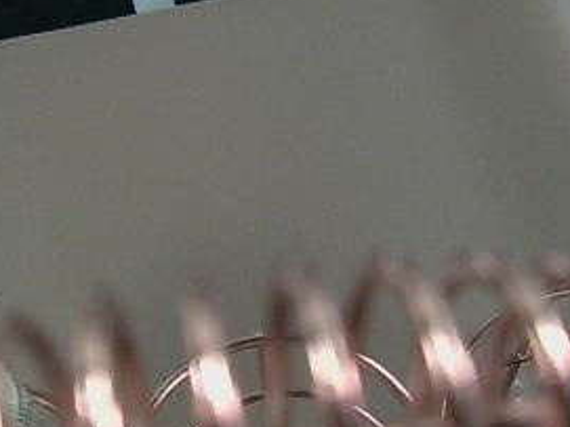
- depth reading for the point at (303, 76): 44.9 centimeters
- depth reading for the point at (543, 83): 44.3 centimeters
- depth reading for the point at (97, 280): 40.7 centimeters
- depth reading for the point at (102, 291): 40.5 centimeters
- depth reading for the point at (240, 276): 40.6 centimeters
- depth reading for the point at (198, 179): 42.8 centimeters
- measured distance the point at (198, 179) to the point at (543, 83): 15.6 centimeters
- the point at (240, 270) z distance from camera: 40.7 centimeters
